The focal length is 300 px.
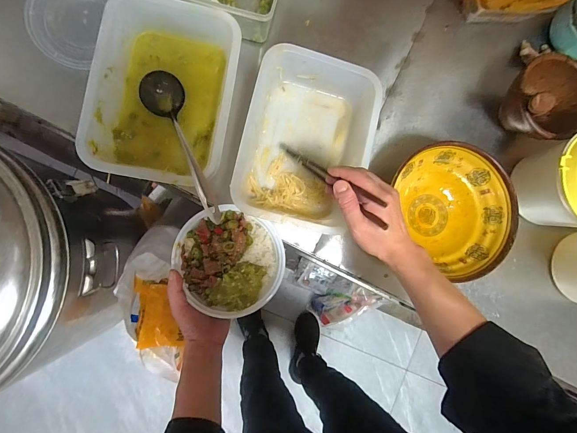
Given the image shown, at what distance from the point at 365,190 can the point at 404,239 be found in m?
0.080

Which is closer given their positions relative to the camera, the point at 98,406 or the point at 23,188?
the point at 23,188

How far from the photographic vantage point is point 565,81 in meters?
0.575

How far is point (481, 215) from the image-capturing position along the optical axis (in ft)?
1.818

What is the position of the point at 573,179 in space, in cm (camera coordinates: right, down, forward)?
(44.2, -5.7, 48.9)

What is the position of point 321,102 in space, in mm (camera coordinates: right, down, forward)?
(60, -209, 564)

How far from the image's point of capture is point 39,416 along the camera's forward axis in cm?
111.3

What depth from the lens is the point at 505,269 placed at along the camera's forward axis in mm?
607

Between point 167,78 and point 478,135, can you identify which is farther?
point 478,135

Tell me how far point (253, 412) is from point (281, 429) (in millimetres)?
131

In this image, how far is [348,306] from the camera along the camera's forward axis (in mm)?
1208

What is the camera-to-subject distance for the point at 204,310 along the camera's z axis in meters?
0.451

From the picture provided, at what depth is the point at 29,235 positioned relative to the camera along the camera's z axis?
406mm

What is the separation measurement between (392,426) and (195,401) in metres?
0.471

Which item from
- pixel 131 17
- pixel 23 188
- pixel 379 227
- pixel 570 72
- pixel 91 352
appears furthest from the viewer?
pixel 91 352

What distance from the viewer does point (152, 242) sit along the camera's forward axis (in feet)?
2.028

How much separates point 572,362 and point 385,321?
0.729 m

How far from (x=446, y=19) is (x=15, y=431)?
190.8cm

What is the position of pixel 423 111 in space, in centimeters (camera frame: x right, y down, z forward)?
(26.8, -20.8, 61.8)

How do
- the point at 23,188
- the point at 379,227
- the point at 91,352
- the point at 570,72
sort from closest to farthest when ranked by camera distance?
the point at 379,227 < the point at 23,188 < the point at 570,72 < the point at 91,352

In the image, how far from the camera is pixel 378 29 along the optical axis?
2.085ft

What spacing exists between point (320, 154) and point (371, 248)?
23.9 centimetres
